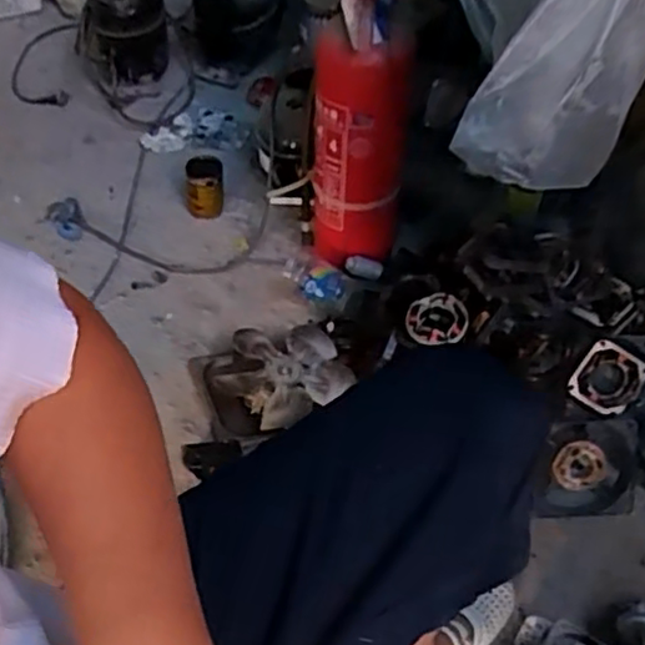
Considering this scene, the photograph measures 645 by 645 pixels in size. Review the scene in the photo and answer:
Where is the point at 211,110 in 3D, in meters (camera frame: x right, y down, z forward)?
(-0.228, -0.405, 1.562)

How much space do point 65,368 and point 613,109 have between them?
0.552 metres

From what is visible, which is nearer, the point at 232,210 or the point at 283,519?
the point at 283,519

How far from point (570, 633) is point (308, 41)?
1.214 metres

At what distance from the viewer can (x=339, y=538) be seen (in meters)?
0.480

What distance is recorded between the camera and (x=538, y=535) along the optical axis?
0.944 meters

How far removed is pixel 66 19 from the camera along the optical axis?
1.777 metres

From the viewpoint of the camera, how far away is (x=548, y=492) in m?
0.981

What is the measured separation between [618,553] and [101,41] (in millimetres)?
1294

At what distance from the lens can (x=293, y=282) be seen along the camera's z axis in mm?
1244

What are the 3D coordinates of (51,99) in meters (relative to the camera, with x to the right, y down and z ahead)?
(-0.562, -0.448, 1.584)

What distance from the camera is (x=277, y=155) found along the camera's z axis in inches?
52.12

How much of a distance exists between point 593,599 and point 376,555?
0.548 metres

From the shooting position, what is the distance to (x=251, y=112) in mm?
1552

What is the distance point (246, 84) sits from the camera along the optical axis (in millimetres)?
1573

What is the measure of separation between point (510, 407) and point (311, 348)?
633 millimetres

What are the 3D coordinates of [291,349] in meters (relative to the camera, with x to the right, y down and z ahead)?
(-0.046, 0.043, 1.051)

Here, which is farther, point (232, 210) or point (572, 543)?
point (232, 210)

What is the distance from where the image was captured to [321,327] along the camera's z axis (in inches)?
44.90

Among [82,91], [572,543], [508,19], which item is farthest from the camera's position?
[82,91]

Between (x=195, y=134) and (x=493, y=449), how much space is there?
3.992 ft

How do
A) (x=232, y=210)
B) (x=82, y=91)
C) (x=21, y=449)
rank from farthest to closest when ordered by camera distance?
(x=82, y=91) → (x=232, y=210) → (x=21, y=449)

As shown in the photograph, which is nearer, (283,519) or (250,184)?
(283,519)
